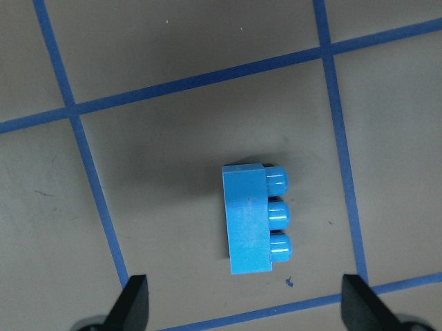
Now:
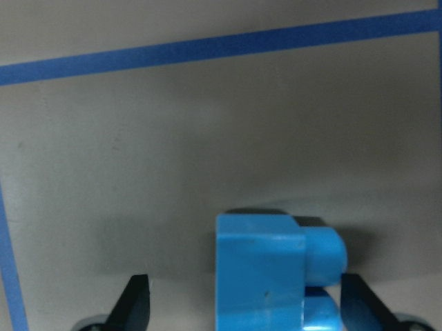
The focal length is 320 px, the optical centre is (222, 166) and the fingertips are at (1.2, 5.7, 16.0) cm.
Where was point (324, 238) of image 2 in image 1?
[275, 170]
